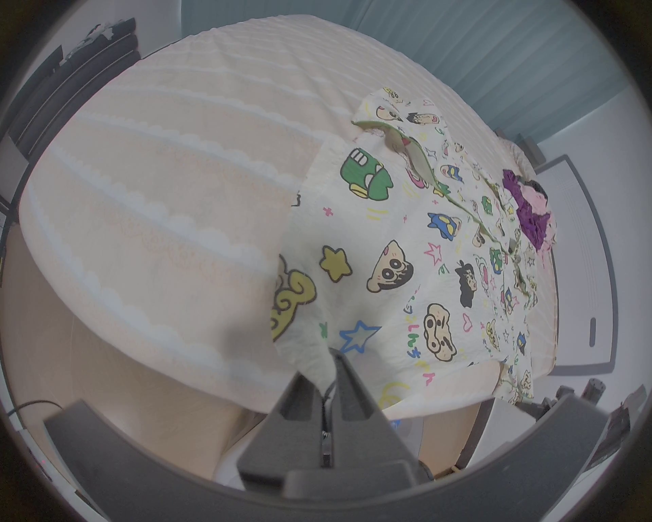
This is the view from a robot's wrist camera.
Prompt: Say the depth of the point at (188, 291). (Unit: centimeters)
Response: About 10.1 centimeters.

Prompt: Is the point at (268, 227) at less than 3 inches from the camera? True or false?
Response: False.

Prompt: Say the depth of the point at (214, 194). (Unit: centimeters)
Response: I'd estimate 12.0 centimeters.

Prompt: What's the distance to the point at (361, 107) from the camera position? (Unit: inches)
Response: Roughly 7.9 inches from the viewpoint.

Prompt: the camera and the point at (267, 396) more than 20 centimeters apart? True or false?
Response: False.

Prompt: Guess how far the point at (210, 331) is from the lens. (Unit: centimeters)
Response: It's 10.0 centimeters away.

